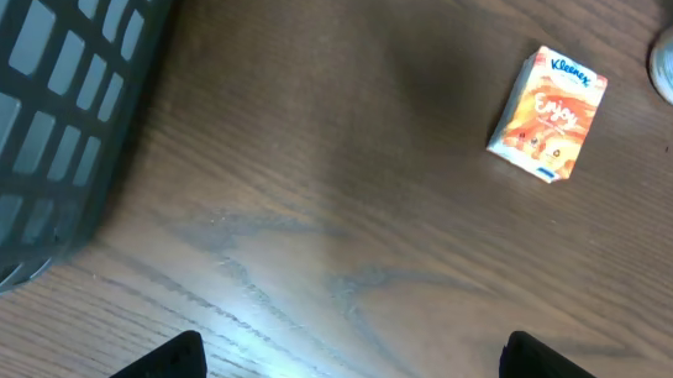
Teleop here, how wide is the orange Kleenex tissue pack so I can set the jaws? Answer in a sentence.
The physical width of the orange Kleenex tissue pack comes out to 5.2 cm.
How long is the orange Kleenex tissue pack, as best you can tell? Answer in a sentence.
Physically, the orange Kleenex tissue pack is about 7.5 cm in length.
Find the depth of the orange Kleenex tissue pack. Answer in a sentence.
The image puts the orange Kleenex tissue pack at a depth of 24.9 cm.
